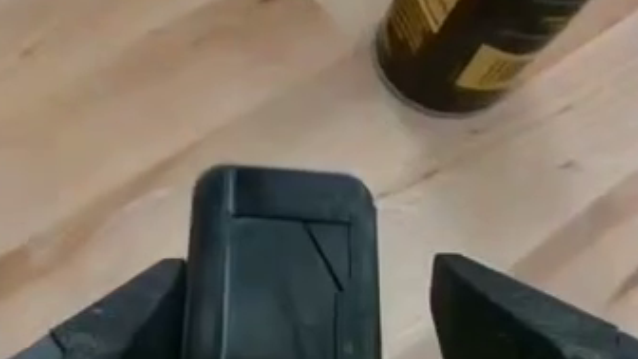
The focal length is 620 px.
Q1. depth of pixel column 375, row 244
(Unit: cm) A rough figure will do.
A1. The depth is 10 cm.

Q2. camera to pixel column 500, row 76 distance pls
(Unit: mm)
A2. Roughly 193 mm.

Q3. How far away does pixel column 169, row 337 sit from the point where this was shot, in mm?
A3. Roughly 91 mm from the viewpoint.

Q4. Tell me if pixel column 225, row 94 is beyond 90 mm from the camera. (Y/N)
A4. Y

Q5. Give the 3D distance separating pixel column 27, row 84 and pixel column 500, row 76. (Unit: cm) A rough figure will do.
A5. roughly 15 cm

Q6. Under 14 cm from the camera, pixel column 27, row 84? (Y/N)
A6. N

